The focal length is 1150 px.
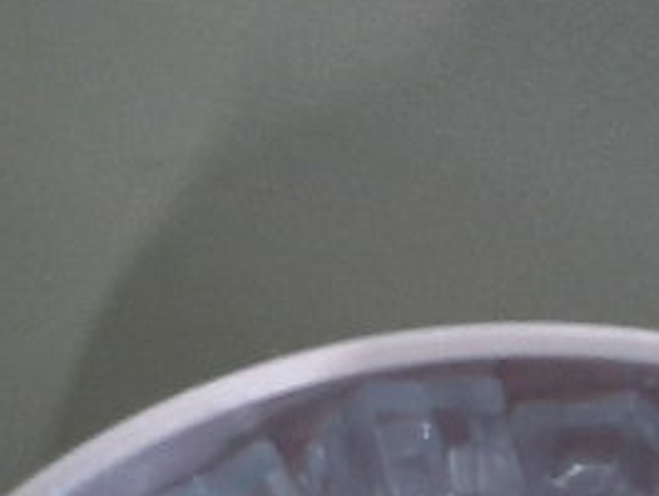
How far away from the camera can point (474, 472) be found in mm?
176

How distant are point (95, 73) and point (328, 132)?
0.05 m

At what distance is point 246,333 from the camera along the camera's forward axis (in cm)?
22.9

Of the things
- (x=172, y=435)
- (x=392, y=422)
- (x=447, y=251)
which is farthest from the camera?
(x=447, y=251)

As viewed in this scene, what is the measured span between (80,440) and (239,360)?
0.120 feet

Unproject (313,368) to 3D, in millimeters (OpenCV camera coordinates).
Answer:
(-2, 13, 128)

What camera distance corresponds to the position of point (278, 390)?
0.13m

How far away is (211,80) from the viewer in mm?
227

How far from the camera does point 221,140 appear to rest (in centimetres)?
22.8

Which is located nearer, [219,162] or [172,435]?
[172,435]

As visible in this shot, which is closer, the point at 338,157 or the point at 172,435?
the point at 172,435

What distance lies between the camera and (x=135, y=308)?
0.760 feet

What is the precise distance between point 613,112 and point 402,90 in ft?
0.13

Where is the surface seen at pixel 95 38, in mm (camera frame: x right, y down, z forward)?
(-47, -42, 229)

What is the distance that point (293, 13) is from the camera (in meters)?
0.23

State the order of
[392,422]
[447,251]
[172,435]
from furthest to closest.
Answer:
[447,251] > [392,422] > [172,435]

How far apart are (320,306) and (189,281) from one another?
27mm

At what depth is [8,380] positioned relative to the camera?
23.6 centimetres

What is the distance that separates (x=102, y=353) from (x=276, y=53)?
69 mm

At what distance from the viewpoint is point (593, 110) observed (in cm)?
21.9

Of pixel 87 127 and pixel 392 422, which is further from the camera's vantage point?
pixel 87 127

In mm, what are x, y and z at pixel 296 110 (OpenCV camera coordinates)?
(-7, -27, 226)

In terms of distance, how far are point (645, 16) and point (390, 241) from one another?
0.215ft
